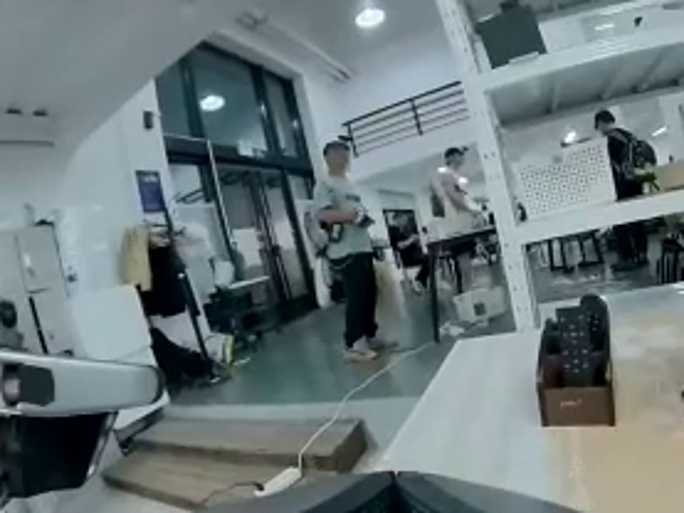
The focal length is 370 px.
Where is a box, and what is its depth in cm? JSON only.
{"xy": [576, 385], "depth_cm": 47.8}
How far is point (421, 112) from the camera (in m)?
6.15
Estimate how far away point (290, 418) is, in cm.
213.6
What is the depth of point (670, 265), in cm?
191.8
